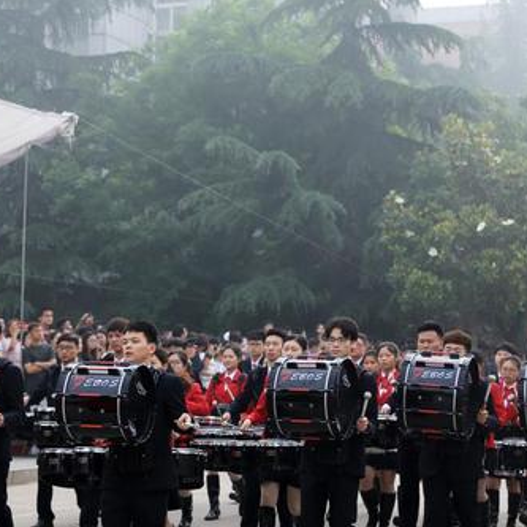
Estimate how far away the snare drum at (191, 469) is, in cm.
1117.2
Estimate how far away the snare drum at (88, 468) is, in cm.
1160.9
